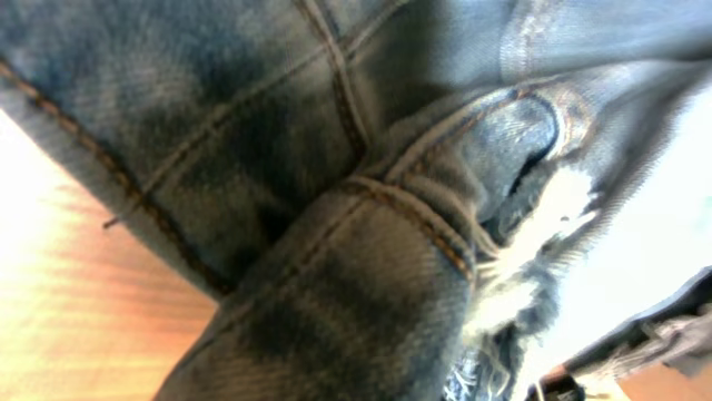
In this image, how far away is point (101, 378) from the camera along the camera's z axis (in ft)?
0.481

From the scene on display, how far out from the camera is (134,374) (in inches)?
5.97

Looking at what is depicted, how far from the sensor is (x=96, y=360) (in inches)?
5.49

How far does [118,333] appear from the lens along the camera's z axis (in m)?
0.134

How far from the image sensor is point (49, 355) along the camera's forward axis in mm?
128

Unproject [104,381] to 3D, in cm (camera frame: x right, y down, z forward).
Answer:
(-10.5, 7.4, 14.8)

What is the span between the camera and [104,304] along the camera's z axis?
12.3cm

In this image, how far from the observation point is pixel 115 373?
14.8cm

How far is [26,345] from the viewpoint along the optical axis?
0.121 metres

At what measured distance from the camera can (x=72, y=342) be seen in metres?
0.129
